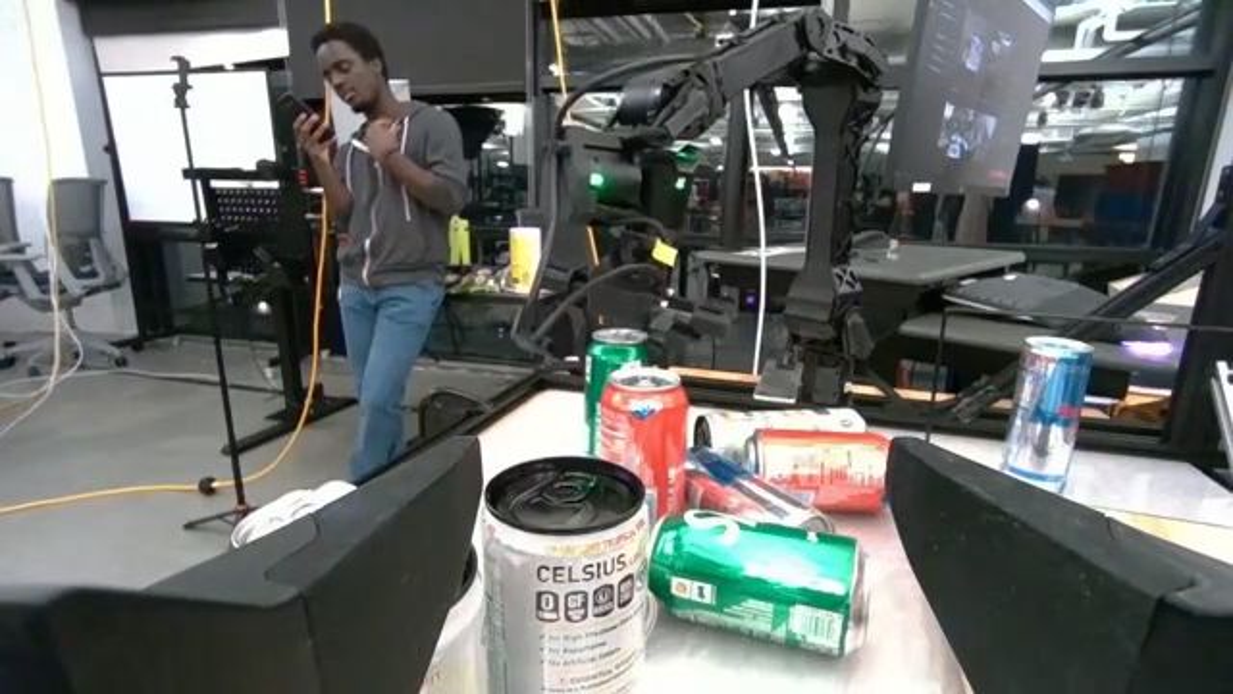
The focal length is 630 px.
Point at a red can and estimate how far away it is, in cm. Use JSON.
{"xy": [644, 403], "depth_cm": 42.4}
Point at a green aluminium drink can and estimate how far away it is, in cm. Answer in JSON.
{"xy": [619, 344], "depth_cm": 51.6}
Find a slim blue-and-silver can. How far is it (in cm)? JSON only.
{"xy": [1054, 363], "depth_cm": 53.9}
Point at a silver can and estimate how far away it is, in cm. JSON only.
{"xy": [567, 531], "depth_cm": 20.3}
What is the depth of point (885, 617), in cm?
38.3
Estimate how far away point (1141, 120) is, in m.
2.878
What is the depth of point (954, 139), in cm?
106.8
